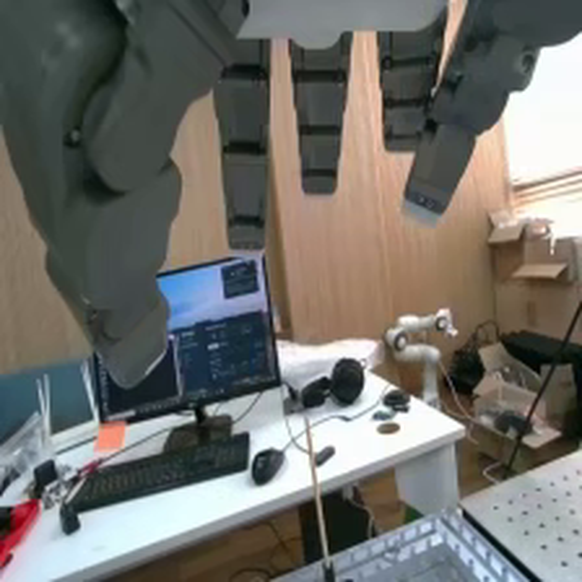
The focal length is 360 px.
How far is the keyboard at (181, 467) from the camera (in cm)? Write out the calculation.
Real size ≈ 43.9 cm
Endpoints: (77, 494), (248, 451)
Apparent size = √((248 − 77)² + (494 − 451)²) = 176 px
Depth = focal length × real size ÷ apparent size = 360 × 43.9 ÷ 176 = 89.8 cm
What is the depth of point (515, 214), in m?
3.373
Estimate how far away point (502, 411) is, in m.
2.130
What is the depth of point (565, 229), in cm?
288.9
